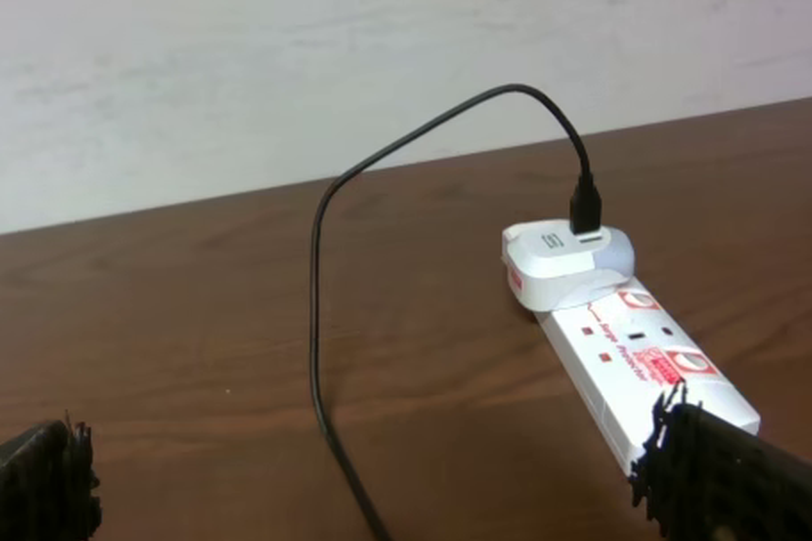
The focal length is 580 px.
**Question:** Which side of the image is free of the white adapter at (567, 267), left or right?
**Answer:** Left.

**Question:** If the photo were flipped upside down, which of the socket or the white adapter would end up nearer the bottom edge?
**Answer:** The white adapter.

